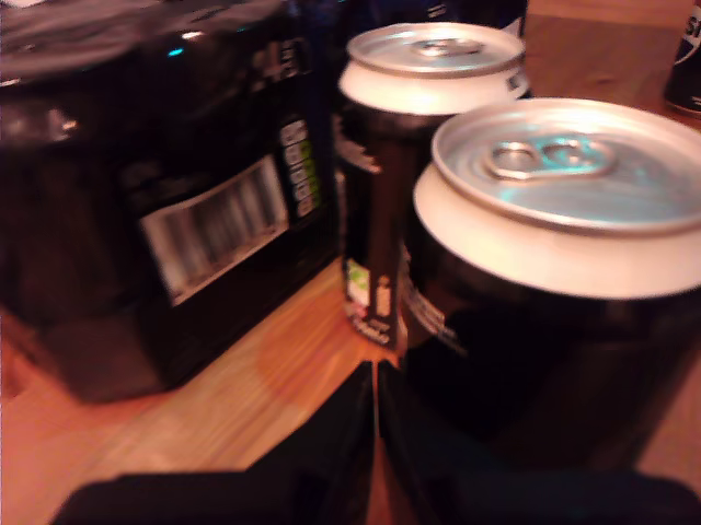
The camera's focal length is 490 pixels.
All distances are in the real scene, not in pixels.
From pixel (x=404, y=177) to pixel (x=41, y=365) it is 0.16m.
Measured from the camera, the closer of pixel (x=38, y=400) and pixel (x=544, y=142) is pixel (x=544, y=142).
The photo places pixel (x=404, y=177) at a depth of 0.15m.
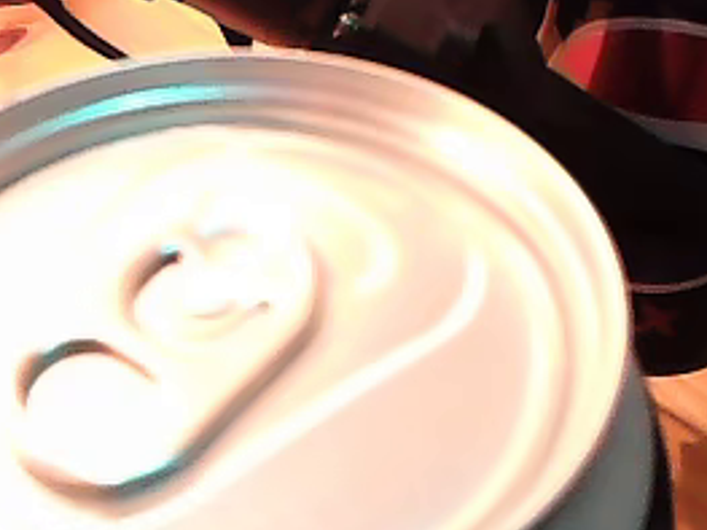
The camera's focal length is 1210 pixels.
From pixel (x=186, y=181) to pixel (x=590, y=39) it is 0.17m.
The photo places pixel (x=73, y=415) at a depth of 0.07m.
